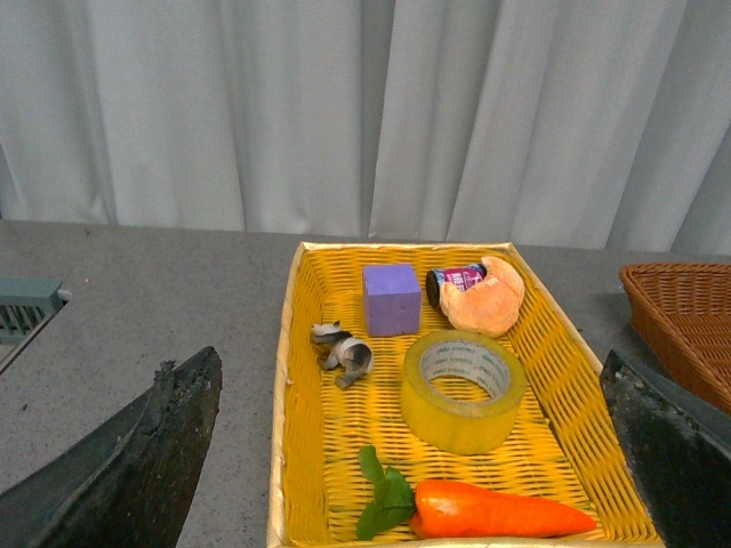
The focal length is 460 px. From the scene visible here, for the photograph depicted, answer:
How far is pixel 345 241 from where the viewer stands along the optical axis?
2.329 ft

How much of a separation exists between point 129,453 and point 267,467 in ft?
1.121

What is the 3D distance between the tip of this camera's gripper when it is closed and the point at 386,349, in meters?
0.404

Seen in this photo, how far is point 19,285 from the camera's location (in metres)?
0.574

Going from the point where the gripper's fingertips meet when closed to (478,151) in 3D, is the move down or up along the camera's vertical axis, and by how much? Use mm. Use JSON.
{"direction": "up", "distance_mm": 198}

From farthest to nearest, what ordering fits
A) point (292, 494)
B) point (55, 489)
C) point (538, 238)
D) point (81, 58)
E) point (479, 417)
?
point (538, 238) → point (81, 58) → point (479, 417) → point (292, 494) → point (55, 489)

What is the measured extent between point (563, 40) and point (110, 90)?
60.4cm

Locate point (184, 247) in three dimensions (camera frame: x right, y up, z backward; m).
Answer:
(-0.269, 0.050, -0.677)

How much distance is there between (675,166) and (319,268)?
0.553 m

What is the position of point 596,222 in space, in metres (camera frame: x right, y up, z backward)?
(0.367, 0.093, -0.717)

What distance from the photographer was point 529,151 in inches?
25.98

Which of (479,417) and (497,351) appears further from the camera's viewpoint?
(497,351)

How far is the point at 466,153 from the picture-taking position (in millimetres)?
637

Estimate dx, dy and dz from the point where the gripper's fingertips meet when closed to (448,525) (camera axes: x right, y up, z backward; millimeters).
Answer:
(46, -148, -205)

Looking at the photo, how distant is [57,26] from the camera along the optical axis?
0.585 m

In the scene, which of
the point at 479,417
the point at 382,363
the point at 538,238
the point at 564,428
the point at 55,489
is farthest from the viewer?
the point at 538,238

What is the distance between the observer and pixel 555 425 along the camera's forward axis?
0.419 meters

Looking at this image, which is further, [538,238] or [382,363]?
[538,238]

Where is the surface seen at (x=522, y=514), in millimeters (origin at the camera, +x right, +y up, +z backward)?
(111, -165, -319)

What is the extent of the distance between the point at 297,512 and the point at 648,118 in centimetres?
69.4

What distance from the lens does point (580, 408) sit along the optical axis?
0.400 meters

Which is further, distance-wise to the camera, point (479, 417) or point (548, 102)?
point (548, 102)

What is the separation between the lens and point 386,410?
432 millimetres

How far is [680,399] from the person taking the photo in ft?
0.262

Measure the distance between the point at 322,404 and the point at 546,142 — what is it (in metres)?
0.490

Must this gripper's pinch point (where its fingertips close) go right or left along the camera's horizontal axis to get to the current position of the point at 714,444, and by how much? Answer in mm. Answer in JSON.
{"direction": "right", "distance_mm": 44}

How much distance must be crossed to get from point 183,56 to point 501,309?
0.503 metres
